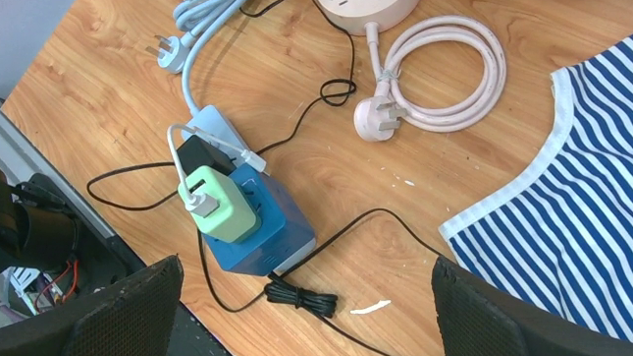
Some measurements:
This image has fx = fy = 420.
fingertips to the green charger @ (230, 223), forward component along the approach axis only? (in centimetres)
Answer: 7.9 centimetres
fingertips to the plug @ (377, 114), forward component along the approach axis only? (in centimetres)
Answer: 19.8 centimetres
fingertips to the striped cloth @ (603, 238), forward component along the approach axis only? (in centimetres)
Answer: 8.8 centimetres
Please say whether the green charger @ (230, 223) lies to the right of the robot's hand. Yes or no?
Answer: no
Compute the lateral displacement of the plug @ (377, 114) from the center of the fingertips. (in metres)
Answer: 0.049 metres right
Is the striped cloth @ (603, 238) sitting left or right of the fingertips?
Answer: right
